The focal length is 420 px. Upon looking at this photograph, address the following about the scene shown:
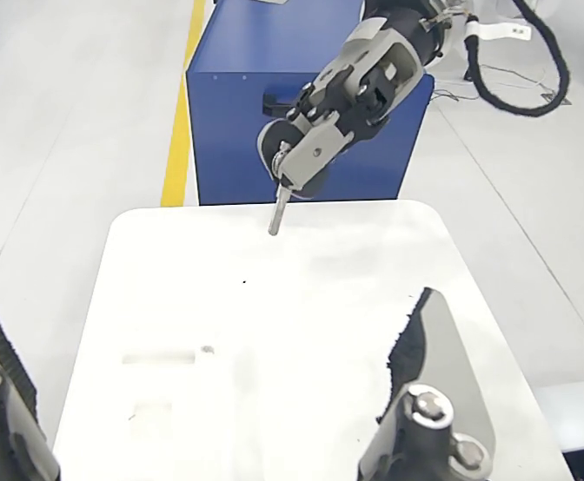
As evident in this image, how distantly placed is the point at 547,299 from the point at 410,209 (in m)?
0.94

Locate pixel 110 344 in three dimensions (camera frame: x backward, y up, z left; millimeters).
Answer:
(-517, -139, 240)

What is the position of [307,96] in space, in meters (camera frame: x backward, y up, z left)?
(-0.324, 0.106, -0.011)

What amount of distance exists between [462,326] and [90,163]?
1.77 m

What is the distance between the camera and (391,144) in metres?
0.80

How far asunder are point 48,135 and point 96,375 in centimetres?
197.3

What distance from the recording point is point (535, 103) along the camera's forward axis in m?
2.50

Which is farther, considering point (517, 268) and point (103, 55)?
point (103, 55)

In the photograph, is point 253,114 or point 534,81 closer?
point 253,114

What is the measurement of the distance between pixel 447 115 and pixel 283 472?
7.357 feet

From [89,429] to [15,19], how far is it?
4140 mm

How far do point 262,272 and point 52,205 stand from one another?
137.6 centimetres

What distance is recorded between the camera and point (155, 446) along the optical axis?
43.1cm

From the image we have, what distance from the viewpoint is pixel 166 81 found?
8.109 feet

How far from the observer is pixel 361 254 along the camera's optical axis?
727 millimetres

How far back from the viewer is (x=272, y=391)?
1.741 feet

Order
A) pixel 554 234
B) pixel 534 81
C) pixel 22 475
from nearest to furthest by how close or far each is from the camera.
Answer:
1. pixel 22 475
2. pixel 554 234
3. pixel 534 81

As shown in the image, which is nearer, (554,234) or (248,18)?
(248,18)

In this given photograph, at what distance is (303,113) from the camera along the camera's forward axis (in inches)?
12.32

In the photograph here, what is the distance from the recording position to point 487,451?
0.285ft

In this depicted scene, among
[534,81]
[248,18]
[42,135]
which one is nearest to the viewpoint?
[248,18]

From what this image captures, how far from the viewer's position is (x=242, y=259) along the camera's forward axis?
0.70 metres

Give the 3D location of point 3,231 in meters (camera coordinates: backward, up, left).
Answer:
(-1.500, 0.047, 1.164)
